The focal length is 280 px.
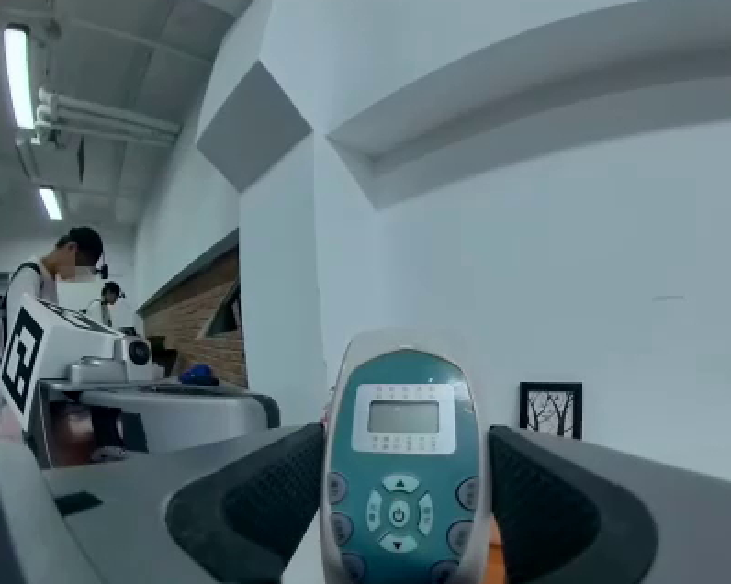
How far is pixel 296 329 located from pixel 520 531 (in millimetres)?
588

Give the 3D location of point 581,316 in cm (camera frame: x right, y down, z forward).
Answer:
(36.7, 4.3, 38.8)

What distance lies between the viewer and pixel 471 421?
0.083m

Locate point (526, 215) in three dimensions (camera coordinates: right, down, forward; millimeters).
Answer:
(299, -146, 456)

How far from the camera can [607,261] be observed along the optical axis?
14.13 inches

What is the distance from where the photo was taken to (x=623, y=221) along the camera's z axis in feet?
1.107

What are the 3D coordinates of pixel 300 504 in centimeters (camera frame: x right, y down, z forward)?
(-2.3, 6.7, 7.6)

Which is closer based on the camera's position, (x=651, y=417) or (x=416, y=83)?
(x=651, y=417)

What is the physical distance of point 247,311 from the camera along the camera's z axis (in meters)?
0.800

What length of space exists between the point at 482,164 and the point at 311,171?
36.8cm

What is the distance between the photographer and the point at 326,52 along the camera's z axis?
0.618 m

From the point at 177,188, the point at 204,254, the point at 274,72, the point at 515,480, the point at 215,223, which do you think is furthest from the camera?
the point at 177,188

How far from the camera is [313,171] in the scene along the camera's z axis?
58.0 cm

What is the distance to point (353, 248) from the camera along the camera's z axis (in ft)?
2.078

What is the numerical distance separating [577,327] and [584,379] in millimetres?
93

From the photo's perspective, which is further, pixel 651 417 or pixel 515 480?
pixel 651 417

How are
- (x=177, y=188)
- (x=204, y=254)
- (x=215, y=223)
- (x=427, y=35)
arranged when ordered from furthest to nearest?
(x=177, y=188), (x=204, y=254), (x=215, y=223), (x=427, y=35)

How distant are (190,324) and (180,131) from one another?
1692mm

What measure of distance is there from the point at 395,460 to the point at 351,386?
0.030 metres

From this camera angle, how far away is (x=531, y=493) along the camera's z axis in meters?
0.056

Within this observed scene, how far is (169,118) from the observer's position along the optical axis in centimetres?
225.7

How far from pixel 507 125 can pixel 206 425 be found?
649 mm
